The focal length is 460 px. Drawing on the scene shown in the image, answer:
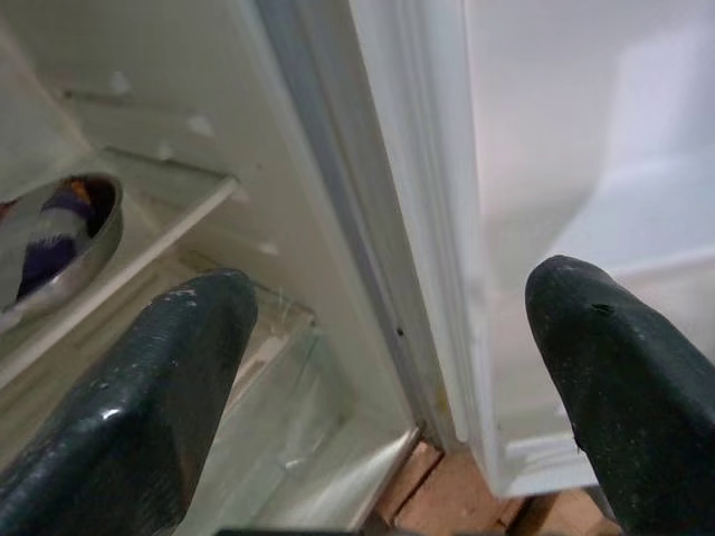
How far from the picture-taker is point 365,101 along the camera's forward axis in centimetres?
23.9

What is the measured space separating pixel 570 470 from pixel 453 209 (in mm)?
402

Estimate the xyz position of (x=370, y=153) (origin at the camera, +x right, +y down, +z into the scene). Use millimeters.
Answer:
(7, -66, 268)

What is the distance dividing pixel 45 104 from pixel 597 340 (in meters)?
0.58

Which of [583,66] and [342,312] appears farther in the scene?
[342,312]

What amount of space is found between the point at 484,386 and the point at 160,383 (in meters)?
0.29

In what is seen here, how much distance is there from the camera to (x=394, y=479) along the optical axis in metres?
0.61

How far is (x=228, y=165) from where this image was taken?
14.45 inches

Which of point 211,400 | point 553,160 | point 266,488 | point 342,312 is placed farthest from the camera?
point 266,488

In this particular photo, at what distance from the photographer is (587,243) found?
28.0cm

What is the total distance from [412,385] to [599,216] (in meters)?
0.28

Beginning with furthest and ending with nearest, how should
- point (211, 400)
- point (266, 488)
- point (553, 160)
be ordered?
1. point (266, 488)
2. point (553, 160)
3. point (211, 400)

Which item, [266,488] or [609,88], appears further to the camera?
[266,488]

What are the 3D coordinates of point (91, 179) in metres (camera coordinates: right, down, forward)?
(-0.224, -0.073, 0.382)

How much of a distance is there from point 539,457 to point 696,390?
0.46 m

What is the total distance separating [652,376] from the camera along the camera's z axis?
63 millimetres

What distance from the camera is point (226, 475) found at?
0.48 meters

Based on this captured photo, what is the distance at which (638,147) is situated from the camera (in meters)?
0.28

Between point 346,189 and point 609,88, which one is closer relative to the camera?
point 609,88

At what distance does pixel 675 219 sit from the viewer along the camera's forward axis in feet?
0.90

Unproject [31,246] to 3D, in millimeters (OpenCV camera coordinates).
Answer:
(-229, -14, 319)

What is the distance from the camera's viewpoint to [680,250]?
0.26m

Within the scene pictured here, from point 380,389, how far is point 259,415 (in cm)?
14.9
